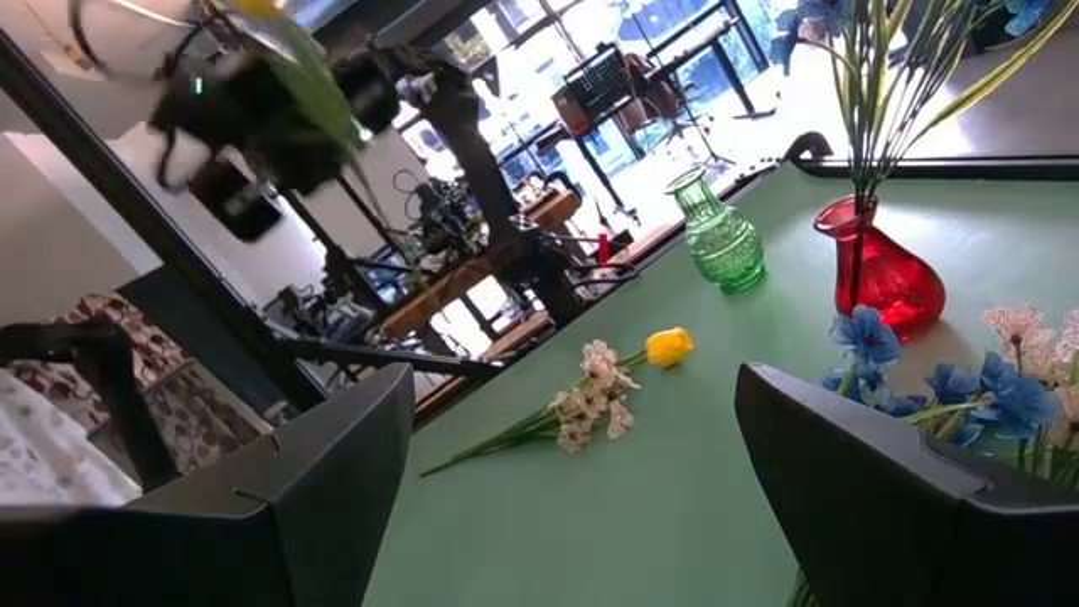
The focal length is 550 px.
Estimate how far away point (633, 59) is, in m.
4.09
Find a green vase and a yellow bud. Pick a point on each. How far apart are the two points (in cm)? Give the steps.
Green vase: at (725, 245), depth ≈ 55.6 cm
Yellow bud: at (668, 344), depth ≈ 53.6 cm
Offset across the image ≈ 11.7 cm
Depth offset = 55.6 − 53.6 = 2.0 cm
Straight-line distance = √(offset across the image² + depth offset²) = √(11.7² + 2.0²) = 11.9 cm
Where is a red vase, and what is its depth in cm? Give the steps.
Position in the image: (901, 287)
Edges: (817, 217), (922, 329)
Span in pixels = √((922 − 817)² + (329 − 217)²) = 154 px
True span ≈ 10.5 cm
Depth = focal length × true span / span in pixels = 550 × 10.5 / 154 = 37.5 cm
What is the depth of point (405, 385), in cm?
10.0
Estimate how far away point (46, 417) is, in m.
2.61
